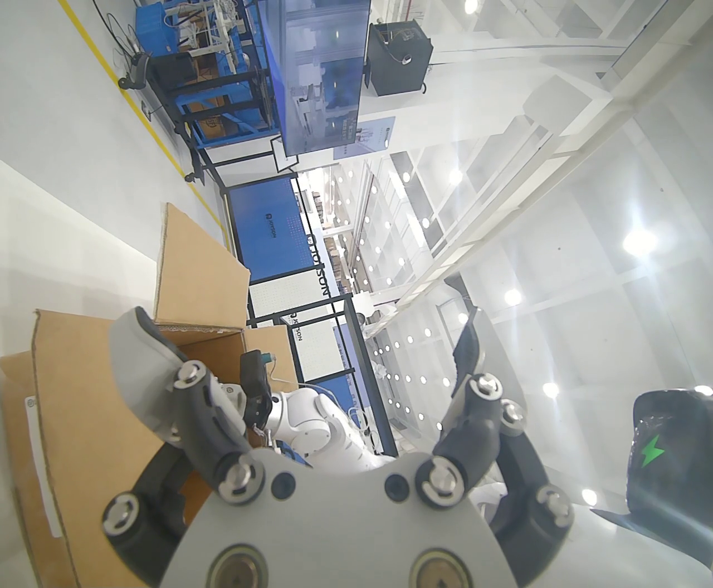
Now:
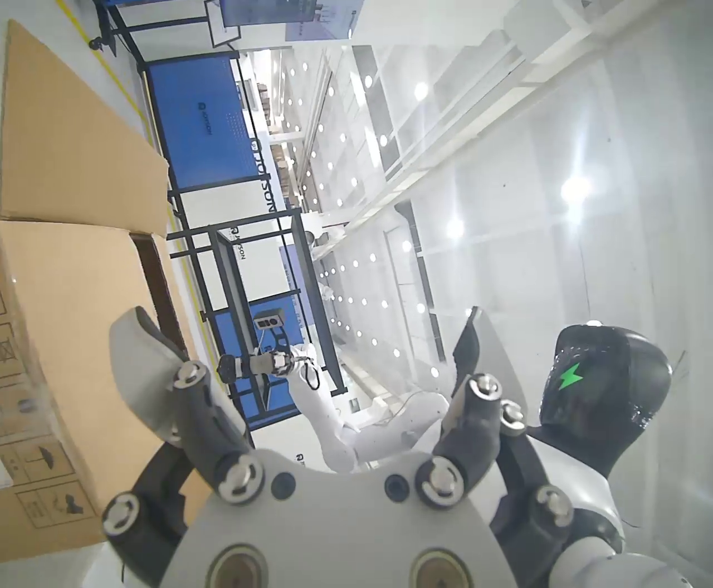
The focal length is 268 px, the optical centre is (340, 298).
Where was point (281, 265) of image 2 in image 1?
[335, 344]
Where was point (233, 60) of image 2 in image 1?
[293, 179]
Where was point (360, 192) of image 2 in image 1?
[408, 270]
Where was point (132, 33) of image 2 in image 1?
[217, 168]
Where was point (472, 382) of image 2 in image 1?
on the gripper
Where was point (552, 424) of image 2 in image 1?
[639, 509]
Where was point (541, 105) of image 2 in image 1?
[579, 170]
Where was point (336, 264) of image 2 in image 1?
[390, 341]
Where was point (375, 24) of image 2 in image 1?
[407, 134]
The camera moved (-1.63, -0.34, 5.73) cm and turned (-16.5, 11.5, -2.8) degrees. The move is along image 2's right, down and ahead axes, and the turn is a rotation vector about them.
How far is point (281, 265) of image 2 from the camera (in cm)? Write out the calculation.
Same point in image 1: (335, 344)
Lens distortion: small
Without the rotation = (335, 344) rotated by (16.5, -11.5, 2.8) degrees = (280, 265)
Parallax in x = 280 - 281 = -1 px, too small to triangulate
Estimated depth ≈ 309.2 cm
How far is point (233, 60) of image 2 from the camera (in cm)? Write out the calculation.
Same point in image 1: (293, 179)
Lens distortion: too large to triangulate
Estimated depth ≈ 275.0 cm
